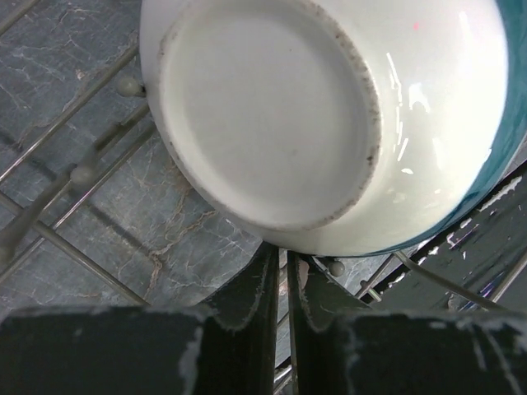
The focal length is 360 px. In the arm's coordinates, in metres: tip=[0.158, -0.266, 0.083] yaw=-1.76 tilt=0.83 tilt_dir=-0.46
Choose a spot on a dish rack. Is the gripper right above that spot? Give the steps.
Dish rack: at (51, 176)
Where the gripper would land: (249, 219)
Gap right in the picture ≈ -0.105 m
Gap up in the picture ≈ 0.029 m
Picture right, in the arm's axes = (cos(yaw), sin(yaw)) = (cos(-1.76), sin(-1.76)) = (-0.188, -0.982)
Picture up, in the arm's axes = (-sin(yaw), cos(yaw)) = (0.982, -0.188)
Move = gap right × picture right + gap up × picture up = -0.105 × (-0.188, -0.982) + 0.029 × (0.982, -0.188) = (0.048, 0.098) m
Goal = tip + move = (0.158, -0.266) + (0.048, 0.098) = (0.206, -0.168) m
Length of the move = √(0.048² + 0.098²) = 0.109 m
Lined up (within 0.02 m)? 0.109 ≥ 0.02, so no
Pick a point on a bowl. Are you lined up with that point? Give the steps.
Bowl: at (342, 109)
Where the gripper would land: (249, 219)
Gap right in the picture ≈ -0.009 m (as if seen from straight overhead; perspective puts the point's pixel right of the landing spot)
Gap up in the picture ≈ 0.043 m
Picture right, in the arm's axes = (cos(yaw), sin(yaw)) = (cos(-1.76), sin(-1.76)) = (-0.188, -0.982)
Picture up, in the arm's axes = (-sin(yaw), cos(yaw)) = (0.982, -0.188)
Move = gap right × picture right + gap up × picture up = -0.009 × (-0.188, -0.982) + 0.043 × (0.982, -0.188) = (0.044, 0.001) m
Goal = tip + move = (0.158, -0.266) + (0.044, 0.001) = (0.202, -0.265) m
Length of the move = √(0.044² + 0.001²) = 0.044 m
Lined up (within 0.02 m)? 0.044 ≥ 0.02, so no
